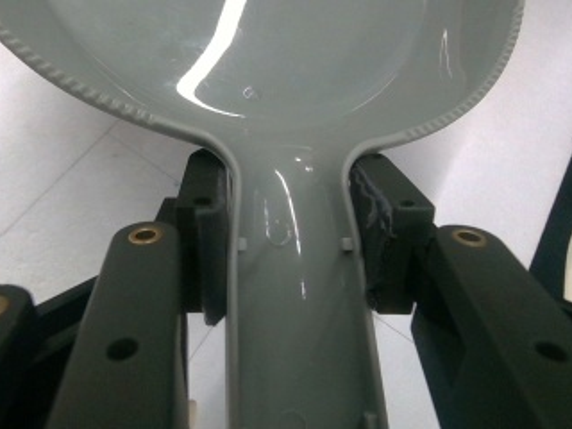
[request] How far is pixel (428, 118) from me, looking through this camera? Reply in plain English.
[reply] Roughly 10.9 centimetres.
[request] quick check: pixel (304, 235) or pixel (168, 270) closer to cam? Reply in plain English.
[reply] The nearer one is pixel (168, 270).
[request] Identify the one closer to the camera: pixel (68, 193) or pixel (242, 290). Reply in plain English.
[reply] Pixel (242, 290) is the nearer one.
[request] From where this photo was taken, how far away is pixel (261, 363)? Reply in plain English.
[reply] About 7.9 centimetres.
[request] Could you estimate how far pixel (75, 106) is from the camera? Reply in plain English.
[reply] It's 17.7 centimetres away.
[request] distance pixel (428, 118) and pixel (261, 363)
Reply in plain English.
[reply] My estimate is 7.8 centimetres.
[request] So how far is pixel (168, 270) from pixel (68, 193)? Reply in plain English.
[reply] Roughly 12.1 centimetres in a straight line.
